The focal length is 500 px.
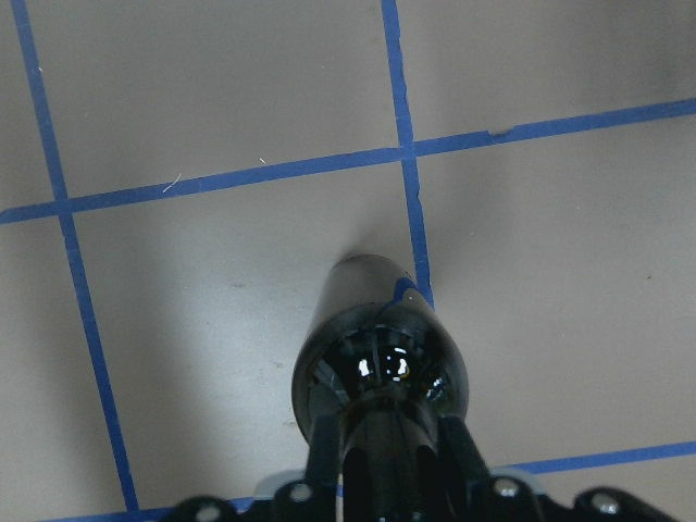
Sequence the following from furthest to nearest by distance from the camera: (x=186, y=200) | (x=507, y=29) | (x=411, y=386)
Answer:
(x=186, y=200)
(x=507, y=29)
(x=411, y=386)

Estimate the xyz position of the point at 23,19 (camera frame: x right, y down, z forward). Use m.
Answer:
(-0.220, -0.159, 0.331)

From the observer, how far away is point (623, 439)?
36.1 cm

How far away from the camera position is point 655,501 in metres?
0.368

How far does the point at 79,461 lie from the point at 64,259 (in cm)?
15.6

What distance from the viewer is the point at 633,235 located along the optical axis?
0.338 metres

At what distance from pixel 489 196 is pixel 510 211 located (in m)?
0.017

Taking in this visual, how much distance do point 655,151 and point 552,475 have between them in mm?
239

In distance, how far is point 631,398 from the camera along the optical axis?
14.02 inches

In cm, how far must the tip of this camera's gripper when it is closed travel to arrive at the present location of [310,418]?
4.2

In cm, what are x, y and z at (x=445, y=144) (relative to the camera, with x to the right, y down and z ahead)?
(6.0, -7.5, 33.4)

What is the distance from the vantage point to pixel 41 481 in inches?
15.12

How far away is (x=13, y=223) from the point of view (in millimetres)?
353

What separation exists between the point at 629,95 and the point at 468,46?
0.109m

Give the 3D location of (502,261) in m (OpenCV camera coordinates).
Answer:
(0.102, 0.003, 0.344)

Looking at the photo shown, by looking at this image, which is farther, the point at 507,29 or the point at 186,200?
the point at 186,200

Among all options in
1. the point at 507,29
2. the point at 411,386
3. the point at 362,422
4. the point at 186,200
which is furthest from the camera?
the point at 186,200

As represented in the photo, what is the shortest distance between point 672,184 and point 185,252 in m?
0.333

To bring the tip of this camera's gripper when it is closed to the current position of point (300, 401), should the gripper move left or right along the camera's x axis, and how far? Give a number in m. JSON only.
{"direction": "left", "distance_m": 0.032}

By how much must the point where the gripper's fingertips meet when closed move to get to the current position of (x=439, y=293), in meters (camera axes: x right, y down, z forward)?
(0.049, -0.035, 0.190)

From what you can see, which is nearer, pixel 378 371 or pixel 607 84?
pixel 378 371

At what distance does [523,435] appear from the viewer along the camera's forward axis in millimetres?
363

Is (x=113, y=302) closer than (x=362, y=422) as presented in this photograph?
No

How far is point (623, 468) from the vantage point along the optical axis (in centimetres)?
36.4

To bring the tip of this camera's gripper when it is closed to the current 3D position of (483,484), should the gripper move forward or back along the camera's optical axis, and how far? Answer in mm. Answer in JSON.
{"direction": "back", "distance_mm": 44}

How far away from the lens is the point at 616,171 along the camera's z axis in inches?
13.07

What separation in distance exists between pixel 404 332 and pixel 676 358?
0.265 meters
